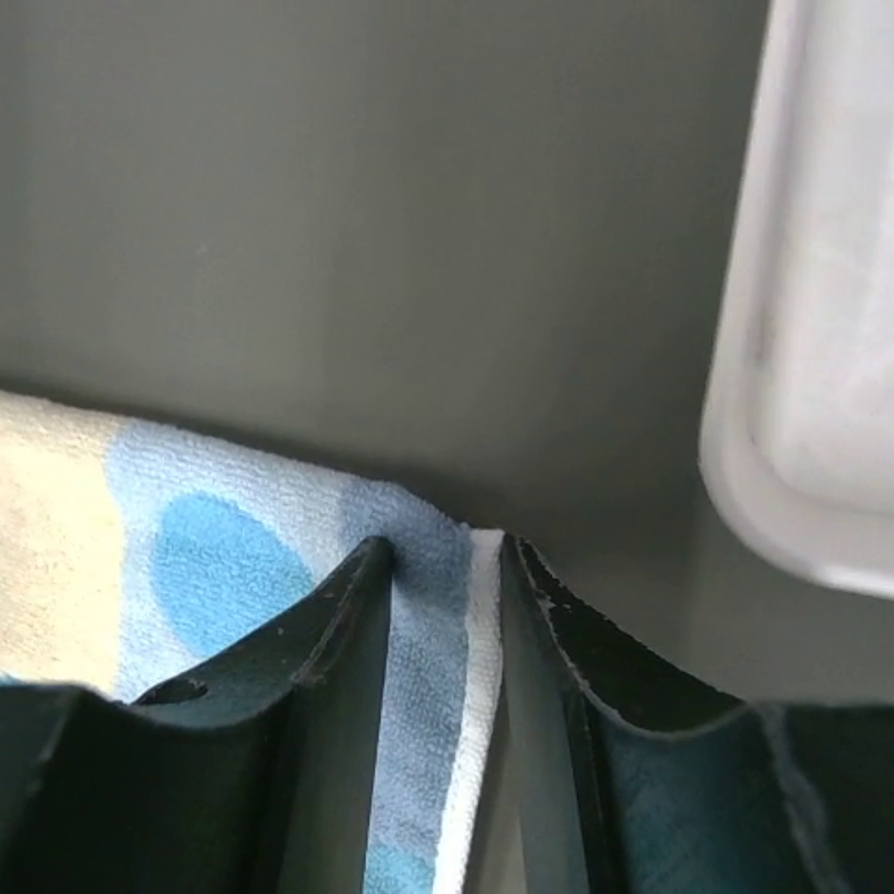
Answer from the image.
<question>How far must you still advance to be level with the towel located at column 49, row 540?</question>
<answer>~2.3 cm</answer>
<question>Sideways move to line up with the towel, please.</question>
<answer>left by 10.3 cm</answer>
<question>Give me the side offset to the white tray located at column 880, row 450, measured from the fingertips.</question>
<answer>right by 7.3 cm</answer>
